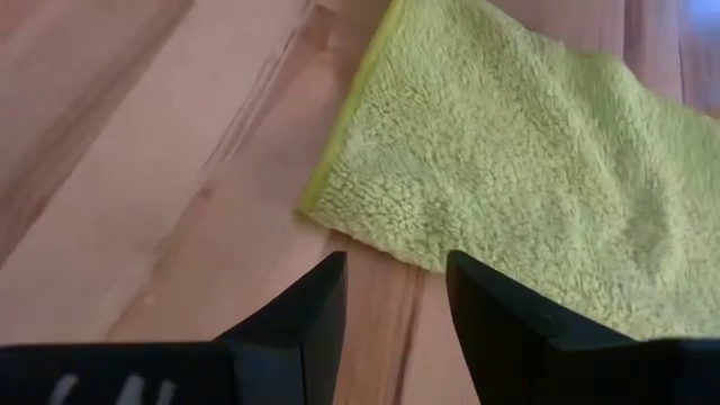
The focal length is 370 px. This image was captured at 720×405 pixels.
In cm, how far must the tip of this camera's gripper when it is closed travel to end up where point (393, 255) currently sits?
3.2

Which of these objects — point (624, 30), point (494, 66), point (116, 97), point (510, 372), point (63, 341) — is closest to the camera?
point (510, 372)

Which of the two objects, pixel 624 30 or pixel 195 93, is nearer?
pixel 195 93

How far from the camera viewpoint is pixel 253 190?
0.136 metres

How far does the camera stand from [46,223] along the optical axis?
0.378 ft

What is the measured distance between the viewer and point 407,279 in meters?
0.140

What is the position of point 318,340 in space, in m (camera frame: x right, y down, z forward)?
(-0.008, 0.025, 0.068)

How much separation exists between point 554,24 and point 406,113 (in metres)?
0.131

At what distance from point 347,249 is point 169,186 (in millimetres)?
67

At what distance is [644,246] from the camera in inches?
6.74

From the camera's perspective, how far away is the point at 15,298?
107 millimetres

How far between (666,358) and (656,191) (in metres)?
0.189

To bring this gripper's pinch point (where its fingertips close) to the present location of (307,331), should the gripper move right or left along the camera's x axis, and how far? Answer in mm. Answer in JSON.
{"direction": "left", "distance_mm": 20}

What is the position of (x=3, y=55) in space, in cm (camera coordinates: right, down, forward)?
(-12.8, -5.3, 13.0)

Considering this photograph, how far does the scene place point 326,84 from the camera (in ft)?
0.527

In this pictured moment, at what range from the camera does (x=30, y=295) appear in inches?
4.24

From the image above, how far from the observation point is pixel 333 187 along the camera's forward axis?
0.456 feet

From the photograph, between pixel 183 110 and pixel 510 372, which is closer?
pixel 510 372

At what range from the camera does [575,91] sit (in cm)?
19.5

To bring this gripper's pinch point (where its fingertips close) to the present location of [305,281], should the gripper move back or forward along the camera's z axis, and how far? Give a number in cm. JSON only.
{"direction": "back", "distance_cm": 2.6}

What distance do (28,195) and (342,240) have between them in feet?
0.341

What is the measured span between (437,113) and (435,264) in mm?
70

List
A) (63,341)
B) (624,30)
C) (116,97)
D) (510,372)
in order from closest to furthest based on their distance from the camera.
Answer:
(510,372) < (63,341) < (116,97) < (624,30)

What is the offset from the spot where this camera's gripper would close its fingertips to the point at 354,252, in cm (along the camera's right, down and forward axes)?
(-1.4, 0.0, 2.9)

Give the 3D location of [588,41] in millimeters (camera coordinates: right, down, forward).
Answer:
(139, -100, 222)

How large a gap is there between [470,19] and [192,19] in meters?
0.136

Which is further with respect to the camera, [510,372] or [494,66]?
[494,66]
